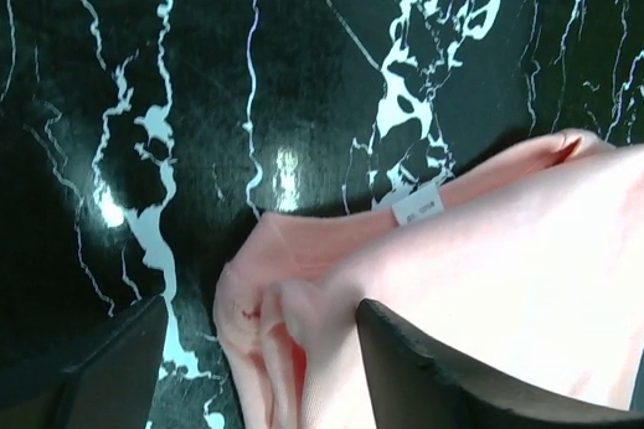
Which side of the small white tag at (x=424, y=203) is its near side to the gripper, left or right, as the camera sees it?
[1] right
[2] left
[2]
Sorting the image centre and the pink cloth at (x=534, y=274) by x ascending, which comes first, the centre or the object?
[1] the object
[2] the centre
[2]
